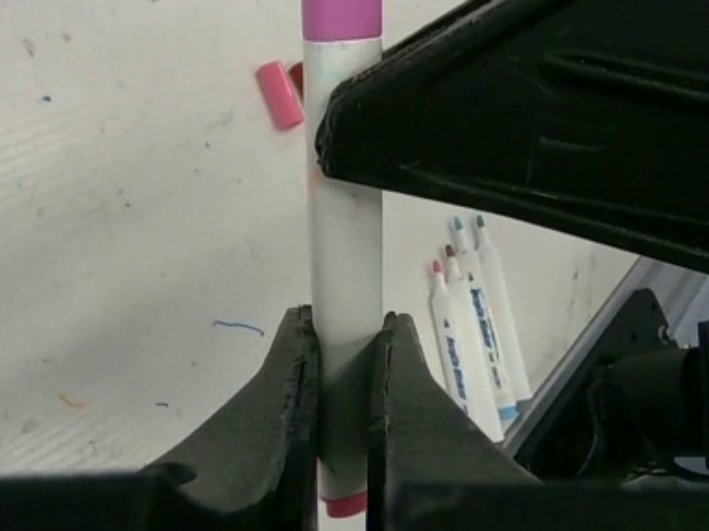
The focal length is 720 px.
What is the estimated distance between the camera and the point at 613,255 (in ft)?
1.67

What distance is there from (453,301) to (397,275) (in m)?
0.03

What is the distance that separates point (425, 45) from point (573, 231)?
0.114 ft

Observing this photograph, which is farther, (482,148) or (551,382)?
(551,382)

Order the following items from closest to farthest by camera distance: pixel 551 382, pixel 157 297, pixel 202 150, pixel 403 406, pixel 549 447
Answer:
pixel 403 406, pixel 157 297, pixel 202 150, pixel 549 447, pixel 551 382

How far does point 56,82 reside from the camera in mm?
271

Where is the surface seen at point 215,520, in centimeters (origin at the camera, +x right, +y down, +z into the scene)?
(-1.1, 2.0, 6.0)

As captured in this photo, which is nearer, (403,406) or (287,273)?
(403,406)

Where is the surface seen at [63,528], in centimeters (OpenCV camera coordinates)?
(-1.5, 1.4, 4.1)

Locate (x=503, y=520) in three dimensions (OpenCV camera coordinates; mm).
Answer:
(8, 14, 40)

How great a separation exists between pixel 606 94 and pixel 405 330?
0.181 feet

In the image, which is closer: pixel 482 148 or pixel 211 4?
pixel 482 148

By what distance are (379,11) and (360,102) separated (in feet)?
0.06

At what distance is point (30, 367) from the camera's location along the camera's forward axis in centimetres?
25.1

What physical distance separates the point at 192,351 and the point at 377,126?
20.5cm

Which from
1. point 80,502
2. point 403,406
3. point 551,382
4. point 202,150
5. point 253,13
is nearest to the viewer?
point 80,502

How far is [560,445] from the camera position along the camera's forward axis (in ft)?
1.34

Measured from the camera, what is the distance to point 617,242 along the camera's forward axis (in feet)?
0.34

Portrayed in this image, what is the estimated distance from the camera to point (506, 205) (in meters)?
0.10

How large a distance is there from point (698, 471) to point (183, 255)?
1.002ft

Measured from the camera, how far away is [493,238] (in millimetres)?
423

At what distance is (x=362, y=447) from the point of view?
0.432 ft

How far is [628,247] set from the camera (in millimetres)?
103
